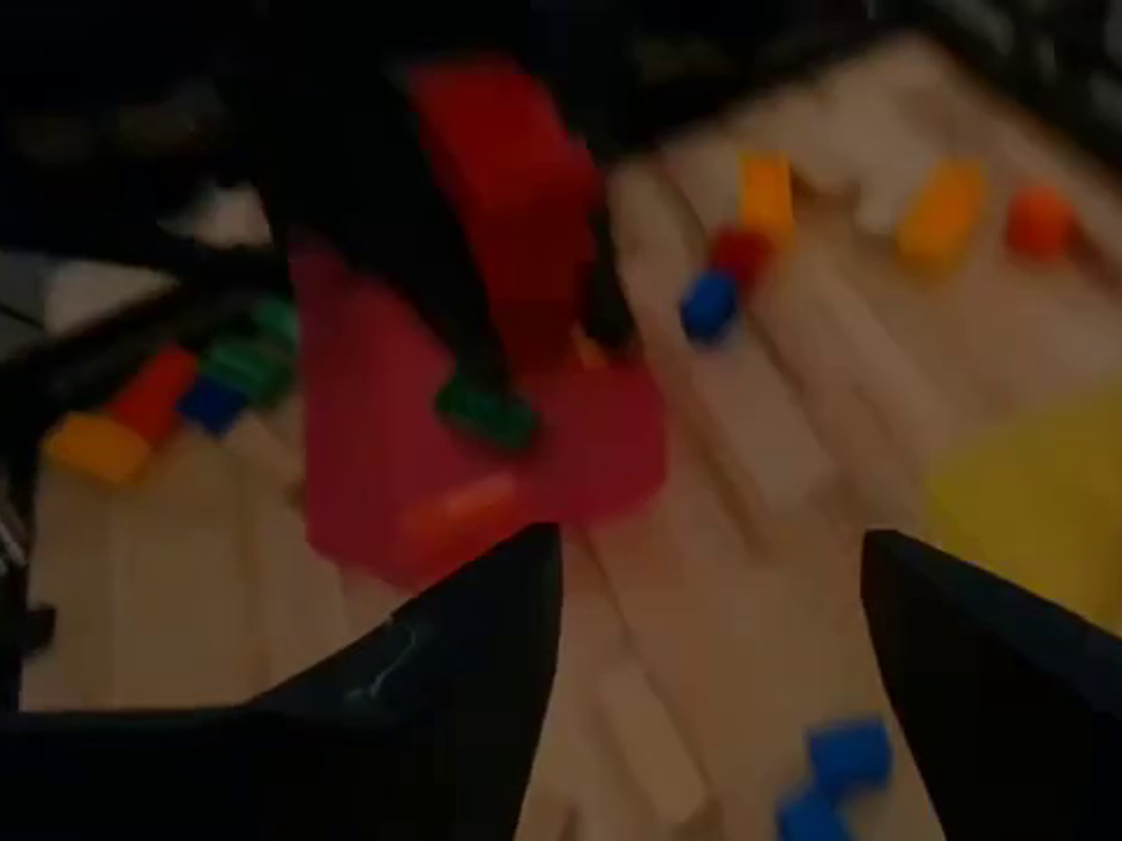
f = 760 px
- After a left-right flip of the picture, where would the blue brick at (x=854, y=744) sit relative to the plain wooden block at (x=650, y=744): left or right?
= left
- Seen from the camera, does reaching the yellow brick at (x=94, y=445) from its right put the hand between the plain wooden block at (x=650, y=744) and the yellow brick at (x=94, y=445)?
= yes
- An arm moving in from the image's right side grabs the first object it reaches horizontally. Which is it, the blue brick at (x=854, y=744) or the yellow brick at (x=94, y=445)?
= the blue brick
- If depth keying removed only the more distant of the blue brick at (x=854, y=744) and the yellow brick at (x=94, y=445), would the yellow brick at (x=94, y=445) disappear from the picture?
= yes
